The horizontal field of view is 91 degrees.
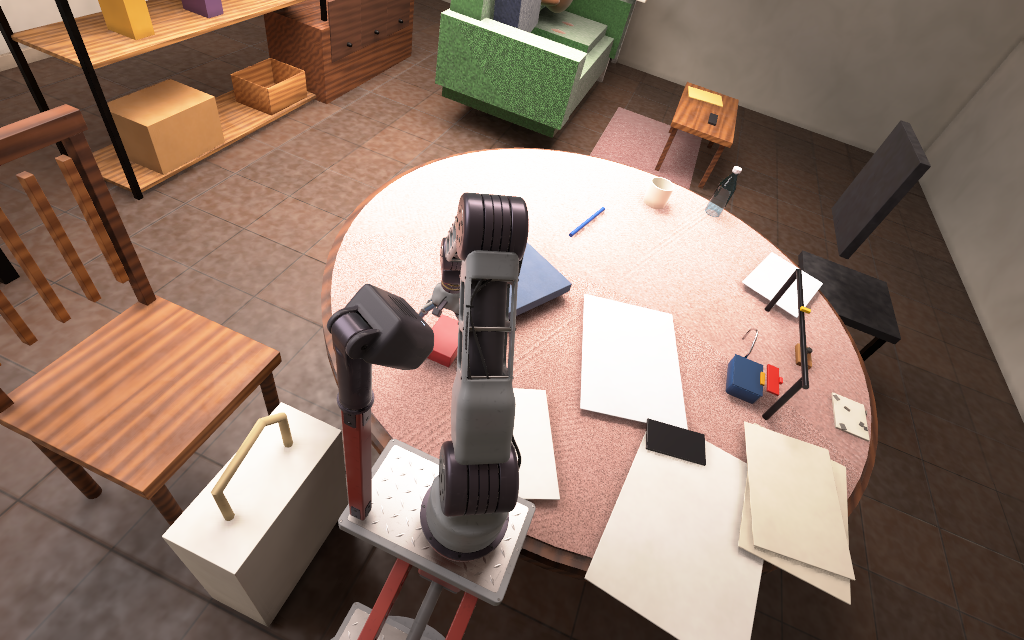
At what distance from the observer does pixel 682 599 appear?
107.2 centimetres

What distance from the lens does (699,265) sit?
192.1cm

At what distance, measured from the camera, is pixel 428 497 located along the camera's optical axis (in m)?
1.008

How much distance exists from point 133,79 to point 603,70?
3.672m

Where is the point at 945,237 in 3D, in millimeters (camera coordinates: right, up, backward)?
(3545, 675, -4159)

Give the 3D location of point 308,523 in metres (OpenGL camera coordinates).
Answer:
(-0.599, -0.599, -1.498)

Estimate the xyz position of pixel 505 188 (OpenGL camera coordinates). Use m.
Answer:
(-0.026, 0.521, -2.013)

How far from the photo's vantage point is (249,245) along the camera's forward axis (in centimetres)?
258.3

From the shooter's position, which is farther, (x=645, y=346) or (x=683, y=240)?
(x=683, y=240)

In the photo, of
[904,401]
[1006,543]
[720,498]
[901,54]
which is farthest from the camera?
[901,54]

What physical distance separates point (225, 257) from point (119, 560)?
1.412m

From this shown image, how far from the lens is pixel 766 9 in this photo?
4726 millimetres

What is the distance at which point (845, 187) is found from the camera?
4.472 meters

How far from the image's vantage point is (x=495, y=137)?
383.8 centimetres

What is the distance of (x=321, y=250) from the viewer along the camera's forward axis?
2.661m

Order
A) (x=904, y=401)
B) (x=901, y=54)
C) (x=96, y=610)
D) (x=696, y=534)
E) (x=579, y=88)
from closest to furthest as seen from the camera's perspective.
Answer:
(x=696, y=534), (x=96, y=610), (x=904, y=401), (x=579, y=88), (x=901, y=54)

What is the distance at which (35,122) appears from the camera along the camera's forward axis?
1.112 meters

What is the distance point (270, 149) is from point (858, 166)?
16.766 ft

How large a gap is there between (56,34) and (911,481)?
4444 millimetres

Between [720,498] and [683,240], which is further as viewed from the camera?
[683,240]

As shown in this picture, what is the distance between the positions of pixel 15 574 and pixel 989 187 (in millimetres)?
5923

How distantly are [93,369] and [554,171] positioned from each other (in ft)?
5.671
